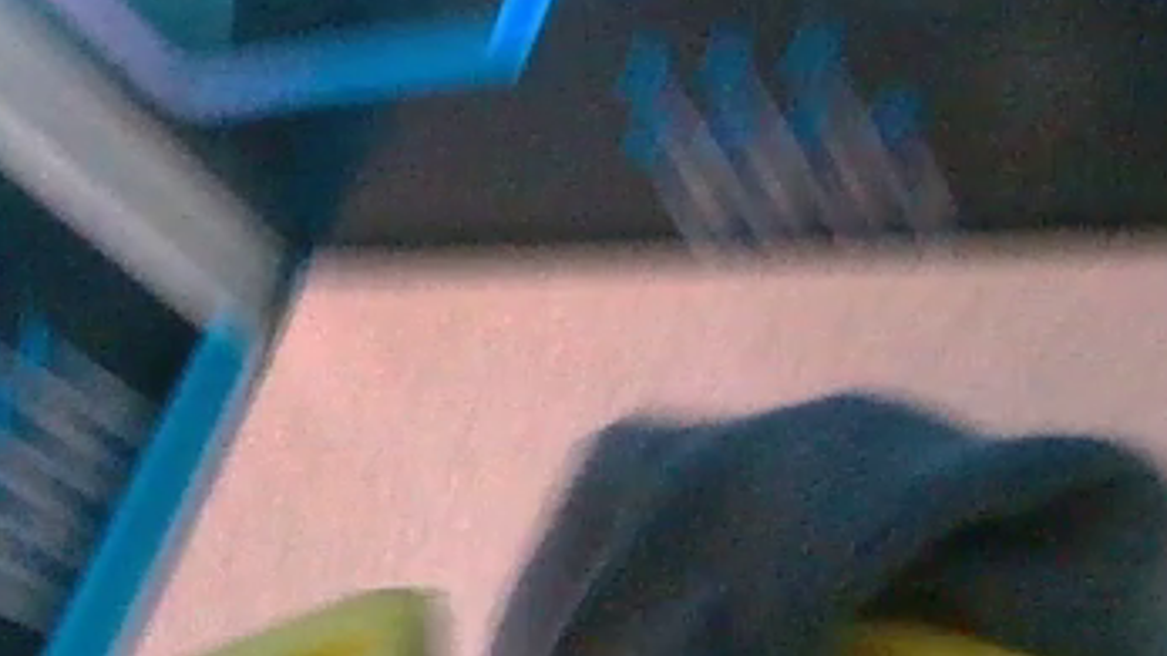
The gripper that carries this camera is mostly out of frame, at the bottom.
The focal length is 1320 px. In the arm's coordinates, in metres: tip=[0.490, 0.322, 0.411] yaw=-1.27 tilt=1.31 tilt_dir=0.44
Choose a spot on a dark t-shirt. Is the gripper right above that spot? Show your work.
Dark t-shirt: pixel (842, 523)
Where the gripper would land: (596, 654)
Gap right in the picture: about 0.022 m
Gap up in the picture: about 0.000 m
Picture right, in the arm's axes = (cos(yaw), sin(yaw)) = (cos(-1.27), sin(-1.27)) = (0.296, -0.955)
Picture up, in the arm's axes = (-sin(yaw), cos(yaw)) = (0.955, 0.296)
Move = gap right * picture right + gap up * picture up = 0.022 * (0.296, -0.955) + 0.000 * (0.955, 0.296) = (0.007, -0.021) m
Target = tip + move = (0.490, 0.322) + (0.007, -0.021) = (0.497, 0.301) m
Length of the move = sqrt(0.007^2 + (-0.021)^2) = 0.022 m
Lined up (within 0.02 m)? 0.022 >= 0.02, so no
